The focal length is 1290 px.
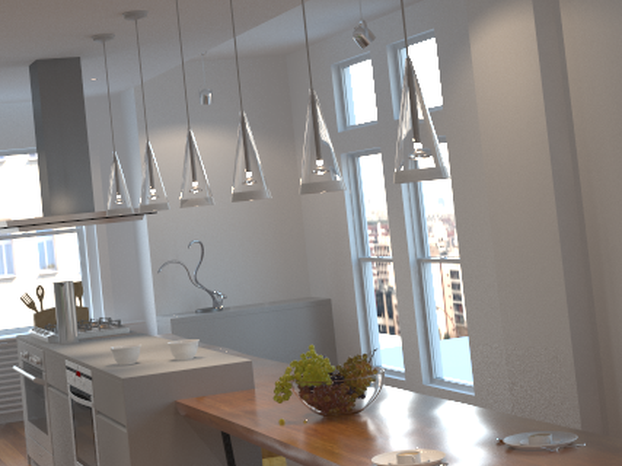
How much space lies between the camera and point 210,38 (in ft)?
24.9

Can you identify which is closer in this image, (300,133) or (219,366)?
(219,366)

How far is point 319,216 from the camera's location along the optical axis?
1023cm

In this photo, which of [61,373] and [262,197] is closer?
[262,197]

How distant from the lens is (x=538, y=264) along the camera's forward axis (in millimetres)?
7114

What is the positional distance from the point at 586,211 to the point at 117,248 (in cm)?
468

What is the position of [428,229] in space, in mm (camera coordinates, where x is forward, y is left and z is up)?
(8785, -786, 30)

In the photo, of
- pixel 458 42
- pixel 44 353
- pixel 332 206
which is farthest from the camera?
pixel 332 206

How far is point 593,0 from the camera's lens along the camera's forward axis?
657 centimetres

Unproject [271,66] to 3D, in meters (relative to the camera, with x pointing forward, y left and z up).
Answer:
(10.48, 0.32, 1.36)

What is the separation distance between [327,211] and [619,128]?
385cm

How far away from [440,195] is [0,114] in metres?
3.77

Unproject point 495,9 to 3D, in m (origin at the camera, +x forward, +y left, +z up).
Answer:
(7.20, -1.02, 1.24)

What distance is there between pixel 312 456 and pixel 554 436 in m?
0.76

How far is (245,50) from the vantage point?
9.85 meters

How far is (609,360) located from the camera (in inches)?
269

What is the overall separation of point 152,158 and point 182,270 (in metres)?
3.94

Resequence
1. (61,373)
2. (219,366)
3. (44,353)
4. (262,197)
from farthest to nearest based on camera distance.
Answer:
(44,353), (61,373), (219,366), (262,197)

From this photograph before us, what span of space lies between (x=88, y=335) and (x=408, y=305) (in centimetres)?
237

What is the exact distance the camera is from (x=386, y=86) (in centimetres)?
887

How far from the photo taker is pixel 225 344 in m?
9.86

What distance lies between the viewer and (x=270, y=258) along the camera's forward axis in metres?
10.5

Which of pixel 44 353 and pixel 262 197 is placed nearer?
pixel 262 197
